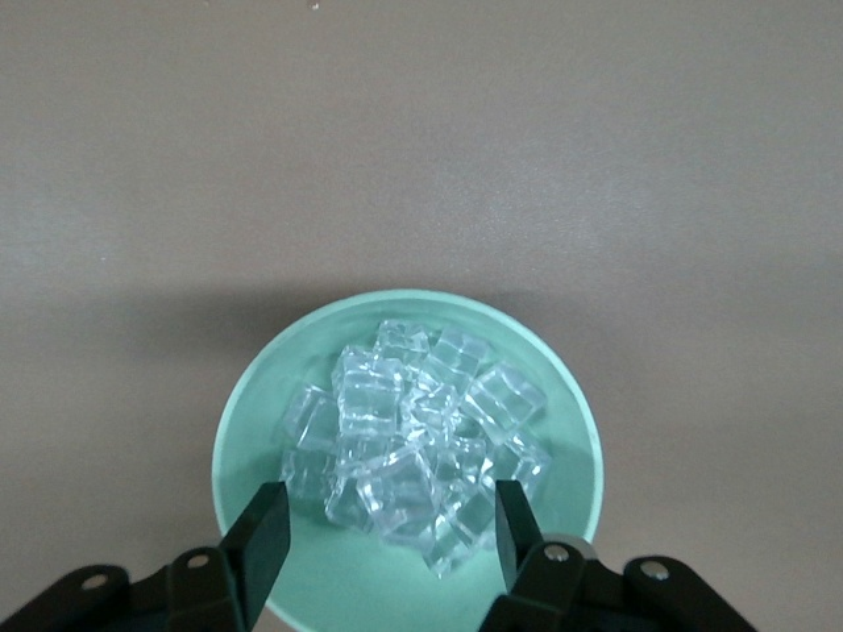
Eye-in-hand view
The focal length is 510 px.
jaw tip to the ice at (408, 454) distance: 40 mm
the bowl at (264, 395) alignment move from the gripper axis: left: 49 mm, up: 28 mm
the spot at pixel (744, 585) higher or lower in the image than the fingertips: lower
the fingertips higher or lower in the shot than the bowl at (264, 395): lower
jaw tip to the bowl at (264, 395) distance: 64 mm
